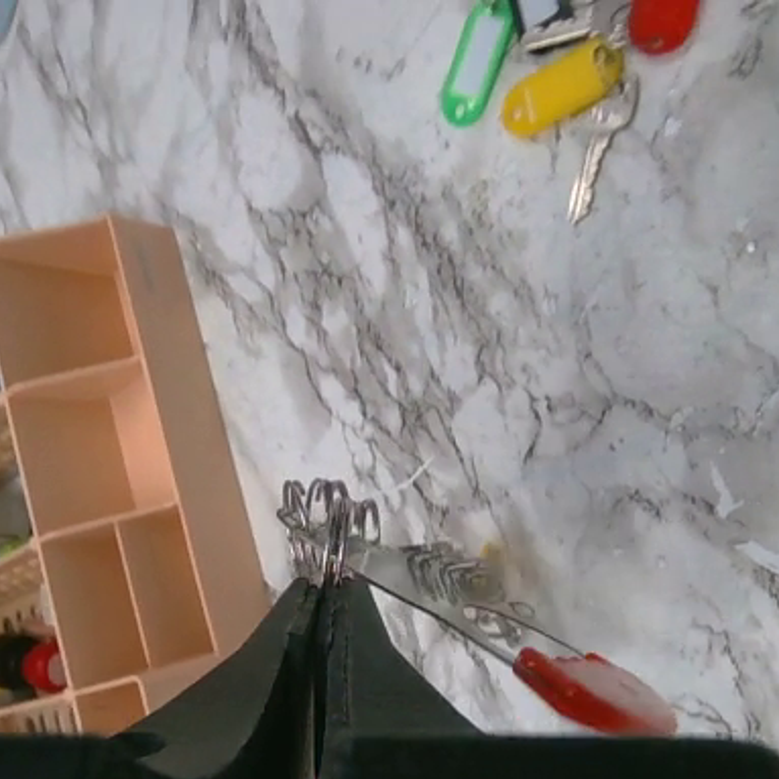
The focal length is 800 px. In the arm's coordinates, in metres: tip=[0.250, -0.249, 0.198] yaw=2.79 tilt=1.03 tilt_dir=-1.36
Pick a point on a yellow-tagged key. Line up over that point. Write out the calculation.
Yellow-tagged key: at (568, 86)
Spot straight below the gripper: (678, 523)
Offset right in the image ≈ -0.039 m
Offset up in the image ≈ 0.161 m
Image right, in the arm's axes = (cos(yaw), sin(yaw)) = (cos(2.79), sin(2.79)) = (-0.939, 0.344)
Image up, in the arm's axes = (-sin(yaw), cos(yaw)) = (-0.344, -0.939)
Move = offset right * image right + offset up * image up = -0.039 * (-0.939, 0.344) + 0.161 * (-0.344, -0.939) = (-0.019, -0.165) m
Goal = tip + move = (0.250, -0.249) + (-0.019, -0.165) = (0.231, -0.414) m
Distance to move = sqrt((-0.019)^2 + (-0.165)^2) = 0.166 m
Lined up to begin with (within 0.02 m)? 0.166 >= 0.02, so no
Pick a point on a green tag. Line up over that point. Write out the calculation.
Green tag: at (487, 35)
Spot straight below the gripper: (678, 523)
Offset right in the image ≈ -0.075 m
Offset up in the image ≈ 0.191 m
Image right, in the arm's axes = (cos(yaw), sin(yaw)) = (cos(2.79), sin(2.79)) = (-0.939, 0.344)
Image up, in the arm's axes = (-sin(yaw), cos(yaw)) = (-0.344, -0.939)
Move = offset right * image right + offset up * image up = -0.075 * (-0.939, 0.344) + 0.191 * (-0.344, -0.939) = (0.005, -0.205) m
Goal = tip + move = (0.250, -0.249) + (0.005, -0.205) = (0.255, -0.454) m
Distance to move = sqrt(0.005^2 + (-0.205)^2) = 0.205 m
Lined up to begin with (within 0.02 m)? 0.205 >= 0.02, so no
